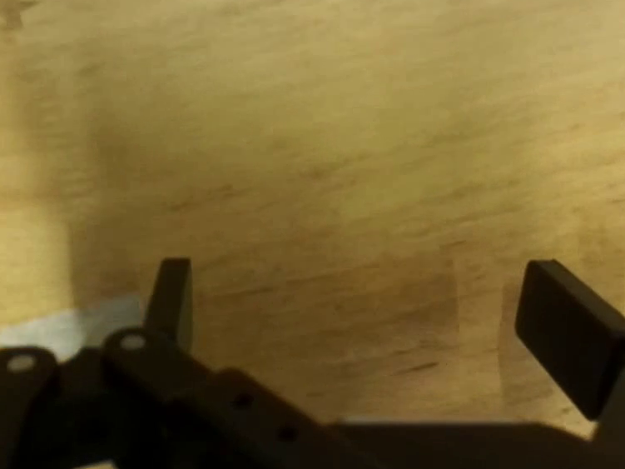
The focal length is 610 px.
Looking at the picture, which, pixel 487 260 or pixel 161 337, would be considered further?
pixel 487 260

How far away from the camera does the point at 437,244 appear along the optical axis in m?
0.174

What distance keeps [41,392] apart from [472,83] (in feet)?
0.421

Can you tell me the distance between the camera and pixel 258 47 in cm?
15.6

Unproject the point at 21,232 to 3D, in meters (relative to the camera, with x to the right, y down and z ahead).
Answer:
(-0.078, -0.001, 0.156)

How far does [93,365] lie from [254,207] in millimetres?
67

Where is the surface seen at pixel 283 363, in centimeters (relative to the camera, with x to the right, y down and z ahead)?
(-0.9, 3.7, 17.5)

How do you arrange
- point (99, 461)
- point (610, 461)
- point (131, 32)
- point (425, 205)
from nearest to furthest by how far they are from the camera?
point (610, 461) → point (99, 461) → point (131, 32) → point (425, 205)

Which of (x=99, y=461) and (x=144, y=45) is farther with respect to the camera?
(x=144, y=45)

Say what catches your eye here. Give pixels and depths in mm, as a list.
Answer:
- pale tape scrap (71, 331): 164 mm

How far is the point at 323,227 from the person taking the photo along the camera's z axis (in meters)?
0.168

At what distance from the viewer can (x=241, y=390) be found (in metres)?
0.092

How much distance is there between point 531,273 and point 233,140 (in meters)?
0.084

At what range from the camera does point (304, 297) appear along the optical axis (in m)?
0.172

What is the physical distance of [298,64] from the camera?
15.8 centimetres

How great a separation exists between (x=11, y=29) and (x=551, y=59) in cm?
13.9

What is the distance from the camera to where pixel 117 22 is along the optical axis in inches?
5.89

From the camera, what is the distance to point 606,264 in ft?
0.597
